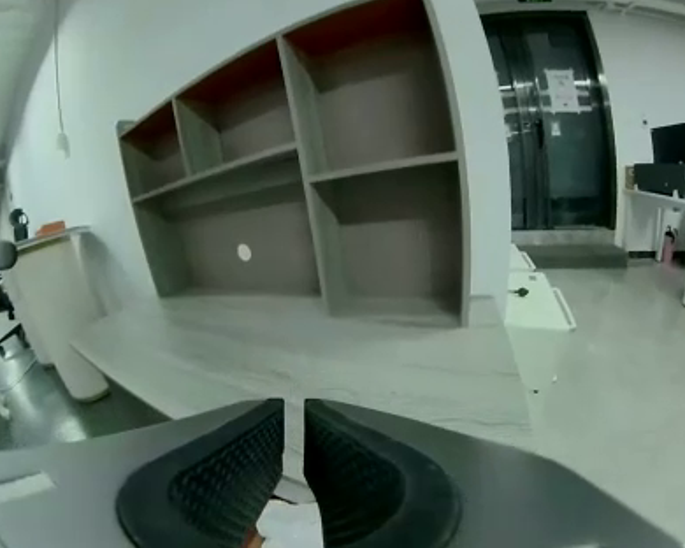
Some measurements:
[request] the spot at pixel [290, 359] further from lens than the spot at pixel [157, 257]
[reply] No.
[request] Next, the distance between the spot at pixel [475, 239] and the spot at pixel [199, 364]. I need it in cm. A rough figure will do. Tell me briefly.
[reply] The distance is about 57 cm.
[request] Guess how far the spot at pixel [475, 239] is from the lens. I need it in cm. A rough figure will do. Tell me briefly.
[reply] I'd estimate 51 cm.
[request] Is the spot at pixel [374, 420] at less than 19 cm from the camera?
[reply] Yes.
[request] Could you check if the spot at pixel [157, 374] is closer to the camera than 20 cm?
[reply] No.
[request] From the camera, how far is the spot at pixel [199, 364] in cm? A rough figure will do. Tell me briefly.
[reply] The spot at pixel [199, 364] sits about 39 cm away.
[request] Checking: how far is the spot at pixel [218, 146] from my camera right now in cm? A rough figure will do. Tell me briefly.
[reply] 60 cm, roughly.
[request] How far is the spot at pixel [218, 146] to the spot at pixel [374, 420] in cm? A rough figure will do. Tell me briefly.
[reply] Roughly 73 cm.
